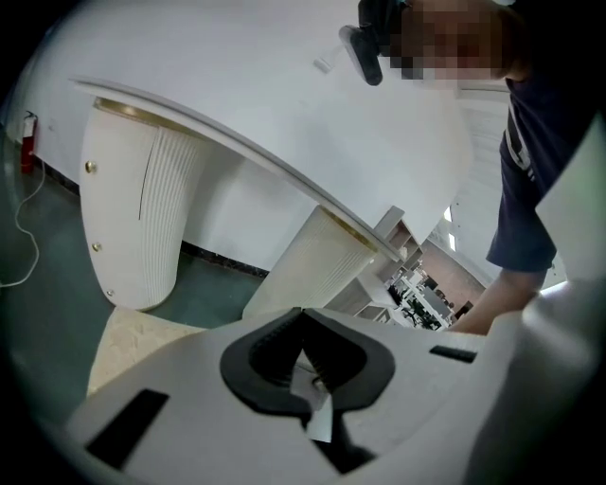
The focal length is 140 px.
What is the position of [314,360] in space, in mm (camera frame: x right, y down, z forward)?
(9, 90, 89)

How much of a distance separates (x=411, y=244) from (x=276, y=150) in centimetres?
147.9

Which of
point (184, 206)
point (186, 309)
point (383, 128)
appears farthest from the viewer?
point (383, 128)

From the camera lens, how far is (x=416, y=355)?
0.142 feet

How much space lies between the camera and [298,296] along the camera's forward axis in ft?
1.679

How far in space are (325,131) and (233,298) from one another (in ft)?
3.512

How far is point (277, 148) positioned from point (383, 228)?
923 mm

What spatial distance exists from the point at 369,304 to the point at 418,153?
1181 millimetres

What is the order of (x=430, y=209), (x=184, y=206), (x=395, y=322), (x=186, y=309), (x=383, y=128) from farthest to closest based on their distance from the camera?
1. (x=430, y=209)
2. (x=383, y=128)
3. (x=186, y=309)
4. (x=184, y=206)
5. (x=395, y=322)

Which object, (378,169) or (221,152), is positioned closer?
(221,152)

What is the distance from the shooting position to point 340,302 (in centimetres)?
107.0

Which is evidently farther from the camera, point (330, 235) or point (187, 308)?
point (187, 308)

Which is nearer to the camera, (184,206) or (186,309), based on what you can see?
(184,206)

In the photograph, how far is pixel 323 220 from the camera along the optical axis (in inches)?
17.62

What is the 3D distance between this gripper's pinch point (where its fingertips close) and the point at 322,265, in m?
0.358

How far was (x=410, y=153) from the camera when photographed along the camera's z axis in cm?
80.1

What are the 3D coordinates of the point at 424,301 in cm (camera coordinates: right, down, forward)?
(273.0, 136.9, 249.4)

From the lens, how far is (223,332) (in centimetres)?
6.6

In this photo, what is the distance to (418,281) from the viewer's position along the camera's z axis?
2744 millimetres

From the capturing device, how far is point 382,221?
1.048m

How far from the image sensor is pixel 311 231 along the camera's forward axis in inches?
19.15

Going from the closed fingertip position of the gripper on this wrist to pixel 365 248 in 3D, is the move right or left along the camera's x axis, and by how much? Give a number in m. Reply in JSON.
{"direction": "right", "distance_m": 0.177}

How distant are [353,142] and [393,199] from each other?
56.1 centimetres

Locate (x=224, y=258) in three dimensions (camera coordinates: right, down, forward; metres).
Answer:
(-0.522, 0.116, 0.885)

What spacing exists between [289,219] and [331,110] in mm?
652

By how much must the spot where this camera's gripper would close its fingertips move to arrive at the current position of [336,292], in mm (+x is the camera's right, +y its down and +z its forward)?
(117, 139, 398)

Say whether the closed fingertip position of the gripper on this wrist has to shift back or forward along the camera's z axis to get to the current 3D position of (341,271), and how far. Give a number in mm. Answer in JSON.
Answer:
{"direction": "forward", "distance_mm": 346}
